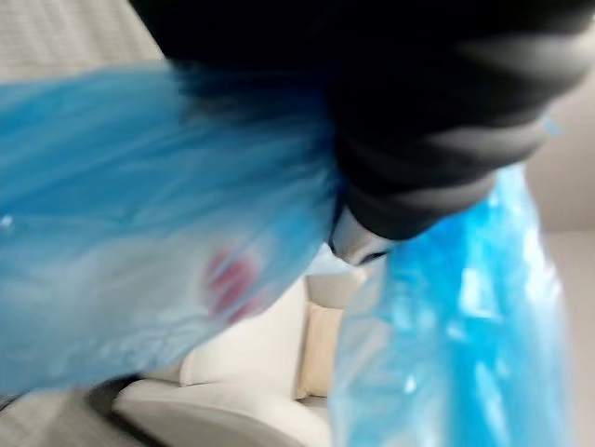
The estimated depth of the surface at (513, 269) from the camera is 12 cm.
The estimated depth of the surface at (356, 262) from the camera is 11 cm.
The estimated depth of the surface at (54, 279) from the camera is 9 cm.
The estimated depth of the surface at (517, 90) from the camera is 4 cm.
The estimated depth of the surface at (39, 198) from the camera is 8 cm.
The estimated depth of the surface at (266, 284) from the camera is 11 cm.
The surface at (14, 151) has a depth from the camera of 8 cm.
